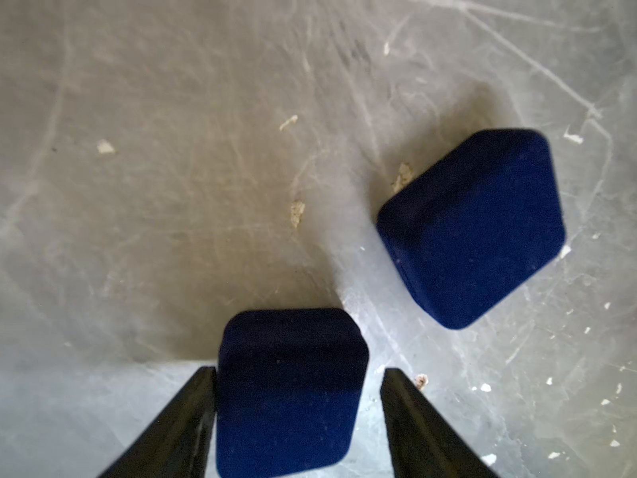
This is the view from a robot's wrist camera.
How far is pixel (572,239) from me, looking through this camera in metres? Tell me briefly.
Around 0.153 m.
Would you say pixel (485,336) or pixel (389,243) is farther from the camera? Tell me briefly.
Pixel (485,336) is more distant.
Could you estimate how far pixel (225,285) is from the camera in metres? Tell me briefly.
Approximately 0.097 m.
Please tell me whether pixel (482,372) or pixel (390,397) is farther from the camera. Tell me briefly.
Looks like pixel (482,372).
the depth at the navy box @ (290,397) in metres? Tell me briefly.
Approximately 0.088 m.
